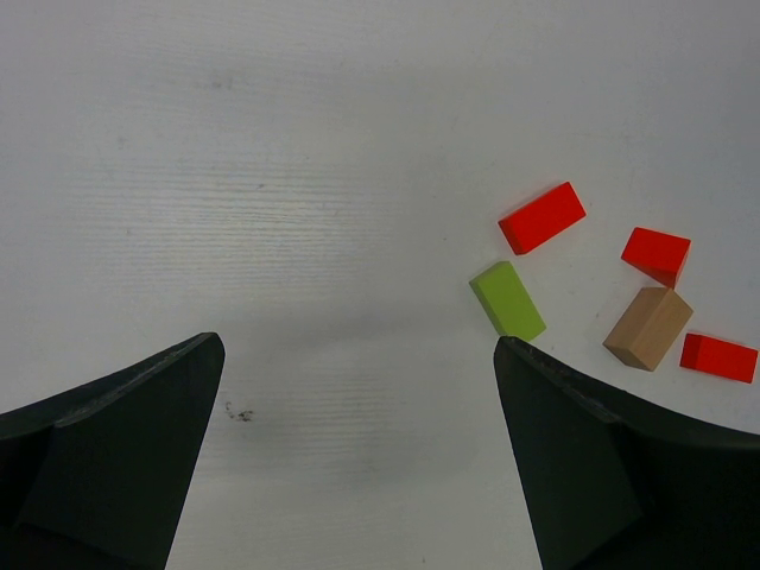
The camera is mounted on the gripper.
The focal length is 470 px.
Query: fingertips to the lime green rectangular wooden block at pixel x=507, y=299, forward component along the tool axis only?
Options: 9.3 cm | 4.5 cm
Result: 9.3 cm
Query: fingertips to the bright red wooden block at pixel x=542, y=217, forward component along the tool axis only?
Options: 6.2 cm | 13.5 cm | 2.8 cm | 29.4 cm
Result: 13.5 cm
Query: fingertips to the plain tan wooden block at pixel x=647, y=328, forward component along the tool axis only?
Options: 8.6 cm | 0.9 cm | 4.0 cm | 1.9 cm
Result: 8.6 cm
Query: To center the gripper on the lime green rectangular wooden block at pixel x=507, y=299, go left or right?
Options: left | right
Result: right
